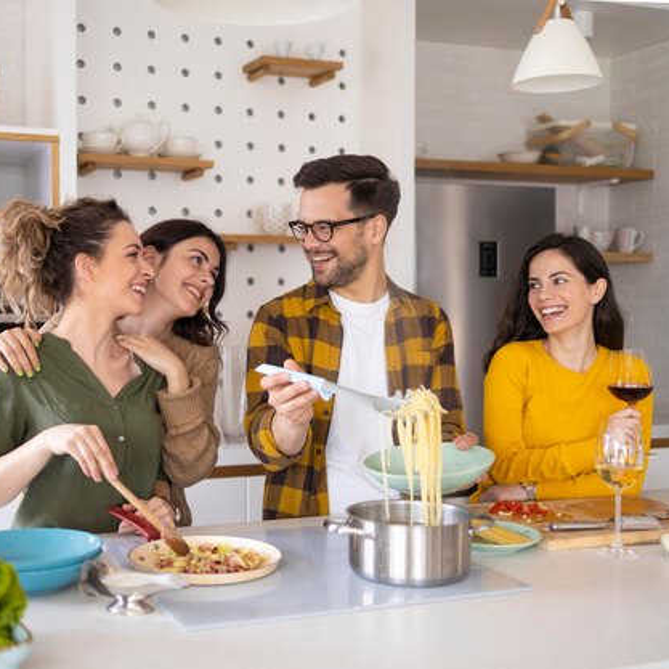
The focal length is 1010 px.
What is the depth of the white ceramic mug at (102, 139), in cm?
396.3
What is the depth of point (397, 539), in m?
1.701
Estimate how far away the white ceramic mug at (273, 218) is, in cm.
427.7
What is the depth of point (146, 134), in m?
4.012
